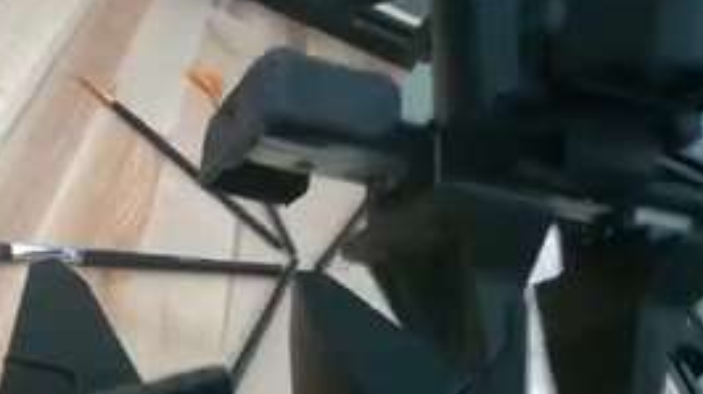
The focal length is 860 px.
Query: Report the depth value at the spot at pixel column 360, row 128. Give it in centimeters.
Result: ~19.9cm
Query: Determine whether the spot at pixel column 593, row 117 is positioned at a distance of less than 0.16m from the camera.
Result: No
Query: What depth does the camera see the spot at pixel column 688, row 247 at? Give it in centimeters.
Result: ~23.6cm
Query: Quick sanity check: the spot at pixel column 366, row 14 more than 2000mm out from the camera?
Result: No
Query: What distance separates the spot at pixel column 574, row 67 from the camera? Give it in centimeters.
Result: ~21.5cm
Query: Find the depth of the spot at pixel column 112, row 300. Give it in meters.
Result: ~0.340m
